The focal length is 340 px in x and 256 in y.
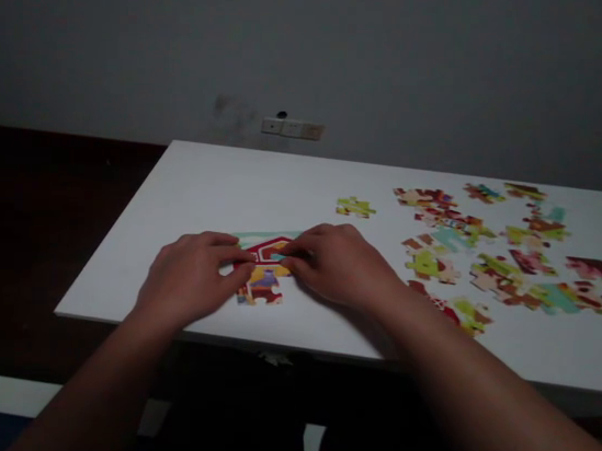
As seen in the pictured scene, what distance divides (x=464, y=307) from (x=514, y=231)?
21.7 centimetres

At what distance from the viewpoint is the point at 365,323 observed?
357 millimetres

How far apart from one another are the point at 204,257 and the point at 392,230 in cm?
29.1

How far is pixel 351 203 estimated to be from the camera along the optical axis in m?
0.547

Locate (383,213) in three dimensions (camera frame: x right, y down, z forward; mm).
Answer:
(118, -24, 544)

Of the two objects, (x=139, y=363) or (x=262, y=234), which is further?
(x=262, y=234)

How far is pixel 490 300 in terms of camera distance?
0.450 m

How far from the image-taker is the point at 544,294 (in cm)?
47.5

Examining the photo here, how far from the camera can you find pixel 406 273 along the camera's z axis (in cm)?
46.0

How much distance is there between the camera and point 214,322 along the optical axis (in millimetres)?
345

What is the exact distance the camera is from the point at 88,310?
0.318m

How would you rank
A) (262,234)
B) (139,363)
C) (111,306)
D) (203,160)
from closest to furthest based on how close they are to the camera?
(139,363), (111,306), (262,234), (203,160)

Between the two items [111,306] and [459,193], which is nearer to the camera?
[111,306]

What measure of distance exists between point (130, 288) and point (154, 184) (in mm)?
242

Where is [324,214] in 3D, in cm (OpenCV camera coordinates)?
(3.1, -2.1, 51.9)

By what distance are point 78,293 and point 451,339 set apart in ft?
1.207

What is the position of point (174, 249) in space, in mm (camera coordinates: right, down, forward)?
(-146, 36, 370)

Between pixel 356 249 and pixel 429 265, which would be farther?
pixel 429 265

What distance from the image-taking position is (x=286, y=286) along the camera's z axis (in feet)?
1.308

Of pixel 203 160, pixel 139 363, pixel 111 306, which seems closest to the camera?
pixel 139 363

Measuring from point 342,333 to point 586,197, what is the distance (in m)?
0.582

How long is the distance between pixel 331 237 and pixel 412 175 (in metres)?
0.340

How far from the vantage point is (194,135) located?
4.677 ft
